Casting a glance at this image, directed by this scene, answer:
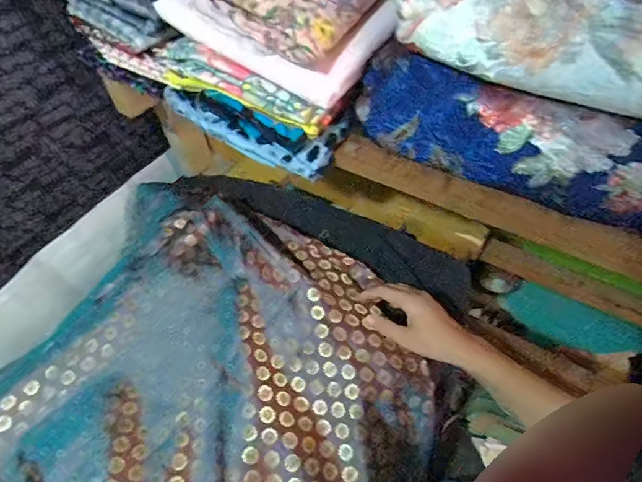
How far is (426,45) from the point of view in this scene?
338 millimetres

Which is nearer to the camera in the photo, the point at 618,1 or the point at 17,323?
the point at 618,1

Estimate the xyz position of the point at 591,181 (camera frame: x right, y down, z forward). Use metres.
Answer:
(0.218, -0.048, 0.328)

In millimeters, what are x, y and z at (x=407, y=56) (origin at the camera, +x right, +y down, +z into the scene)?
(78, -167, 368)

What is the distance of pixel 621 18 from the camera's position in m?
0.27

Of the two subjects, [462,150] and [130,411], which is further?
[130,411]

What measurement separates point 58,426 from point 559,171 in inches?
22.62

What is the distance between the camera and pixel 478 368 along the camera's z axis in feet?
1.41

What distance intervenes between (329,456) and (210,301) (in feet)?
0.79

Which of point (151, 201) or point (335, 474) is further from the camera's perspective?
point (151, 201)

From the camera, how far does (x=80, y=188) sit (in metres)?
0.71

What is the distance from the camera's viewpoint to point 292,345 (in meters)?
0.49

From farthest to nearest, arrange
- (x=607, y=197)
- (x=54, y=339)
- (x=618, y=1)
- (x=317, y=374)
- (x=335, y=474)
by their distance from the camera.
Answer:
(x=54, y=339) > (x=317, y=374) > (x=335, y=474) > (x=607, y=197) > (x=618, y=1)

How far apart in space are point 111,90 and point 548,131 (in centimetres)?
56.7

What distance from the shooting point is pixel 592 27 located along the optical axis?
278 millimetres

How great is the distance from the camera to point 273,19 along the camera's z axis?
0.34m

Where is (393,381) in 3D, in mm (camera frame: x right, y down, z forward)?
(83, 162, 467)

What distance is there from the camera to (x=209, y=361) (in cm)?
49.7

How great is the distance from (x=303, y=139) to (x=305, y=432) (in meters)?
0.31

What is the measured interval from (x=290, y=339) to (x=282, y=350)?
16mm

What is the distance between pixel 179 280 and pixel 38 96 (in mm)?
350

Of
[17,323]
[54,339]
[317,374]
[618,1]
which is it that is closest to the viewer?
[618,1]

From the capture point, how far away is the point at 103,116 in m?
0.68
